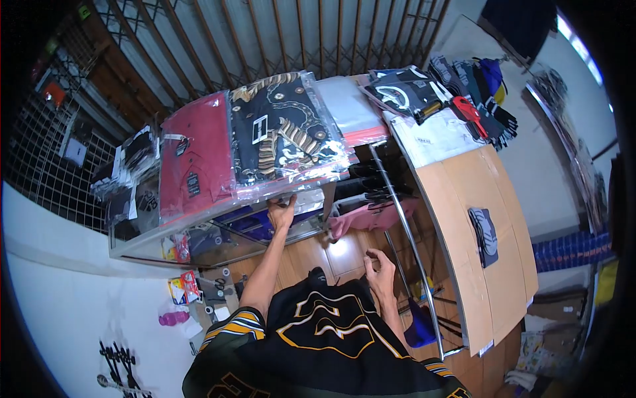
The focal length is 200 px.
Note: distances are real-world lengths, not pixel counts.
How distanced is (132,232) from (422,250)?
200.6 cm

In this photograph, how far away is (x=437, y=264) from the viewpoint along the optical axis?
1414mm

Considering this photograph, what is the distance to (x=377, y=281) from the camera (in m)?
0.491

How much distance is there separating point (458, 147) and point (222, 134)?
2.756ft

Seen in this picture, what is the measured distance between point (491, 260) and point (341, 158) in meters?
0.626

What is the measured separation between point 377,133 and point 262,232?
2.482 feet

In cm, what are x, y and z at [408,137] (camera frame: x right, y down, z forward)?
(34.2, -24.2, 65.3)

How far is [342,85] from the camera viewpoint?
87.5 cm

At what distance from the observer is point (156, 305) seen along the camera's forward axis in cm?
82.1

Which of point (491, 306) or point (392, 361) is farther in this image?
point (491, 306)

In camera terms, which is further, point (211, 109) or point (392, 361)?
point (211, 109)

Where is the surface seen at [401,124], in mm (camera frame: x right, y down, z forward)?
(322, -291, 660)

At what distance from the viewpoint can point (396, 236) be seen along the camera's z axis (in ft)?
4.803

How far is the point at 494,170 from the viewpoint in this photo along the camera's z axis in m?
0.598

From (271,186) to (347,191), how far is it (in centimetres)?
51.9

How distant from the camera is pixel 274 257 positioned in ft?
1.703

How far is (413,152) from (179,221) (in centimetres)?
76.6

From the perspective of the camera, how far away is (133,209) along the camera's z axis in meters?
0.515

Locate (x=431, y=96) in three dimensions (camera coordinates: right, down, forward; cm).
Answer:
(51.4, -47.1, 69.4)

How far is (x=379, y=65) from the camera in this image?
1.545 metres
